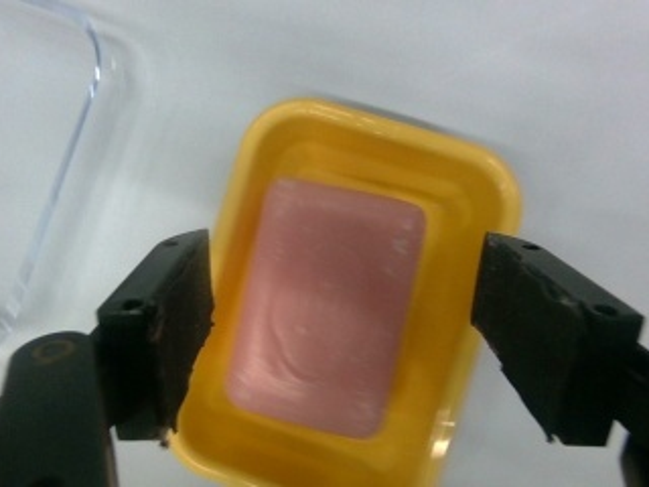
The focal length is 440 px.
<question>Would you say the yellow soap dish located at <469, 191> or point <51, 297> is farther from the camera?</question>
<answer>Point <51, 297>.</answer>
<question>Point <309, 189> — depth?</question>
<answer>Around 13.7 centimetres.</answer>
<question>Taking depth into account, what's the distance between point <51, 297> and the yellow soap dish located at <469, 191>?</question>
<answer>Around 17.0 centimetres.</answer>
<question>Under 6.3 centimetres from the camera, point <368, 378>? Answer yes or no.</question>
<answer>No.</answer>
